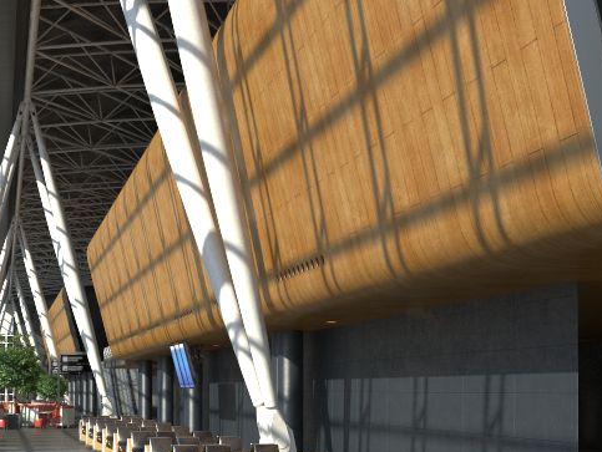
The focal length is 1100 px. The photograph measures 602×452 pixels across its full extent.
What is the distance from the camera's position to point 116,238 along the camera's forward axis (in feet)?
122

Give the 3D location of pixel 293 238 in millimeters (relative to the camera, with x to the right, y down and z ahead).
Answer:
(-117, 205, 17310)

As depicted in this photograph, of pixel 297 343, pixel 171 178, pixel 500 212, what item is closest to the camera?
pixel 500 212

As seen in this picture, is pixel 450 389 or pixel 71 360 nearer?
pixel 450 389

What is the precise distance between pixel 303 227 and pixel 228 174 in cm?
269

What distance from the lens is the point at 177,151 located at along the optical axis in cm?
2163

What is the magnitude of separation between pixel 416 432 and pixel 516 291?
13.4 ft

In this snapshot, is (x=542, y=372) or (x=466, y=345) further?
(x=466, y=345)

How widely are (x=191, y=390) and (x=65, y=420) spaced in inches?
681

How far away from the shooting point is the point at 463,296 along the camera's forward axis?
1493 cm

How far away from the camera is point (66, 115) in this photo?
60.7 meters

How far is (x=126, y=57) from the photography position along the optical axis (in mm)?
53120

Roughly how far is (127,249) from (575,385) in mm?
24135

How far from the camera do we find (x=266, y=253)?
19.1 m

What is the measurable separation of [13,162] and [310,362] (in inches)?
1378

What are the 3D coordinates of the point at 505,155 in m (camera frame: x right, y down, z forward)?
(1.87, -0.64, 10.28)

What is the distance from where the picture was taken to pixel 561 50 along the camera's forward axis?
9.08 metres

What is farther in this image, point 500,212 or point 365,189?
point 365,189

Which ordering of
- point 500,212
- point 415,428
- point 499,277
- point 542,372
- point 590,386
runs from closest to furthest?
point 500,212, point 499,277, point 542,372, point 415,428, point 590,386

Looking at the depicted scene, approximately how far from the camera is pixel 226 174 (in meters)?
18.9

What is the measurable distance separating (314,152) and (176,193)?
1048 cm

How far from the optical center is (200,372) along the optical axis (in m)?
34.5

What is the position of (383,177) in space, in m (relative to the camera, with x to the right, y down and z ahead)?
(0.97, -0.56, 13.24)
